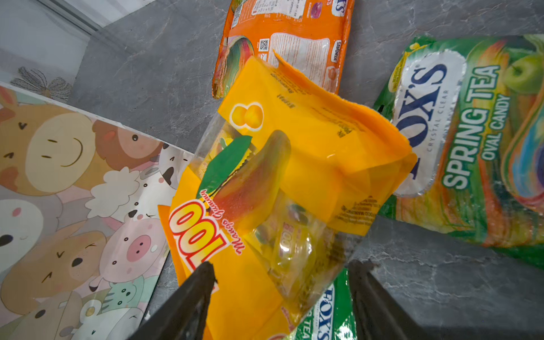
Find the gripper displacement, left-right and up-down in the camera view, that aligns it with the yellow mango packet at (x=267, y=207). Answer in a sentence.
Correction is 0.006 m to the left and 0.012 m up.
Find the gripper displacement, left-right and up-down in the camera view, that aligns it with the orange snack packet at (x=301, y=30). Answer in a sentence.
Correction is 0.025 m to the right and 0.112 m up.
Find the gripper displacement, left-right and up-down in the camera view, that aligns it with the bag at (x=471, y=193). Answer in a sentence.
Correction is 0.108 m to the right and 0.025 m up.
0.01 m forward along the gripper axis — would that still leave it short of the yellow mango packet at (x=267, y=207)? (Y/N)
Y
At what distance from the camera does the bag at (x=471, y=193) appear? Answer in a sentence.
The bag at (x=471, y=193) sits about 0.107 m away.
